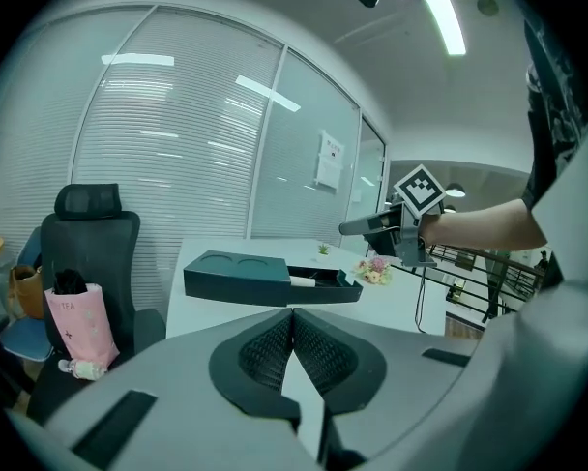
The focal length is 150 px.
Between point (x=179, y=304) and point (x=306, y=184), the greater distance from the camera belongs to point (x=306, y=184).
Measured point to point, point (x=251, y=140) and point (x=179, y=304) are 975 mm apart.
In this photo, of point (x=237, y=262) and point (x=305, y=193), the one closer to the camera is point (x=237, y=262).
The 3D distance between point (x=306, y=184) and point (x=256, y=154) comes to 479 mm.
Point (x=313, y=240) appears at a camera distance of 1270 mm.
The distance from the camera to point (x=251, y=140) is 844 mm.
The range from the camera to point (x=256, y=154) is 880 mm.
